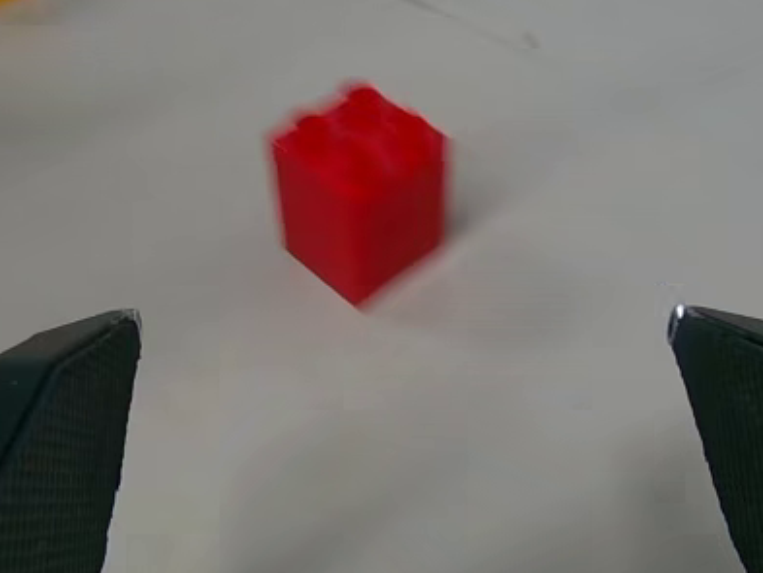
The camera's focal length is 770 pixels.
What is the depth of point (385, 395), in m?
0.17
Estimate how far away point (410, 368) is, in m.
0.18
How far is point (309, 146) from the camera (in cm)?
18.1
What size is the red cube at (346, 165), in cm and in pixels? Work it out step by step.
Physical size ≈ 4.7 cm
Edges: (307, 111), (418, 263)
Size in the image = sqrt((418 - 307)^2 + (263 - 111)^2) = 188 px
